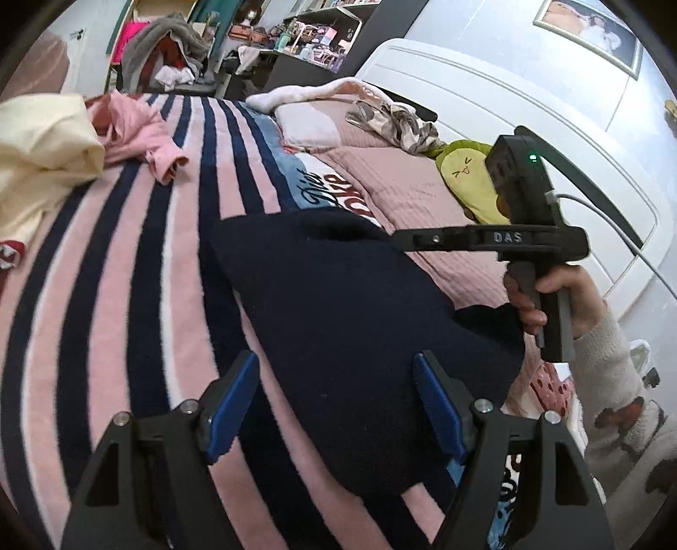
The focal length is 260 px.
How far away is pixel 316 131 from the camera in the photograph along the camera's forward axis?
23.88 inches

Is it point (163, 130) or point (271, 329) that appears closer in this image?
point (271, 329)

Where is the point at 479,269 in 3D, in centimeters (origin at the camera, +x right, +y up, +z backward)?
(22.9, 2.6, -37.2)

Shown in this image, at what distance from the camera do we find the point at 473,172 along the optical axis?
21.50 inches

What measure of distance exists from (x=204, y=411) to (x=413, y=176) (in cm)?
60.1

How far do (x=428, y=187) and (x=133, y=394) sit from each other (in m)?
0.62

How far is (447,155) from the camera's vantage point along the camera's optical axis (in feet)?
1.95

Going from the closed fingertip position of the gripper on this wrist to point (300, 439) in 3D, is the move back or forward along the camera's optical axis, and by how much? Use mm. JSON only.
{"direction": "forward", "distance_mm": 34}

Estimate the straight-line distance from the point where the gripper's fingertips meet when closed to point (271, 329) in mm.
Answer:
64

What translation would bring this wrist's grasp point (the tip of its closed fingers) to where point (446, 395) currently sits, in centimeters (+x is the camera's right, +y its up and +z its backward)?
(4.1, -0.6, 4.7)

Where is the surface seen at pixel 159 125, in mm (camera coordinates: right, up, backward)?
(-351, 319, -351)

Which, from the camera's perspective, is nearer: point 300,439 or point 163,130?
point 300,439

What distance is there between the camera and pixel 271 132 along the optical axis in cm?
62.9

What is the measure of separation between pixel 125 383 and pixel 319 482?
15.4cm

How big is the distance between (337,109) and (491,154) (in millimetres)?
656

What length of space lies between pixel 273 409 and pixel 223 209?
0.27 m

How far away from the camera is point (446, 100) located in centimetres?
71.3

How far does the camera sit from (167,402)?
0.14 m

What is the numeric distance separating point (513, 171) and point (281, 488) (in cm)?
29.3

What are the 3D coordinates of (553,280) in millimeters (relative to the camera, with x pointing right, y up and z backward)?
(168, 4, -149)

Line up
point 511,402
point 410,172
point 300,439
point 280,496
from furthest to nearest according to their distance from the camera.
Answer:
1. point 410,172
2. point 511,402
3. point 300,439
4. point 280,496

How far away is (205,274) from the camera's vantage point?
0.766ft

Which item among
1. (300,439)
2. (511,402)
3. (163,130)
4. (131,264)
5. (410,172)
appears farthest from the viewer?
(410,172)

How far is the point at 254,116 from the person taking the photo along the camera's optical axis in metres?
0.70

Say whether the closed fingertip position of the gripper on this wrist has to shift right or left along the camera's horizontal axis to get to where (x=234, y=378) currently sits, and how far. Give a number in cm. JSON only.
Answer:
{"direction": "left", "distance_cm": 4.0}

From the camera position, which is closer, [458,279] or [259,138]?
[458,279]

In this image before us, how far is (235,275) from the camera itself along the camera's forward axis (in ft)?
0.68
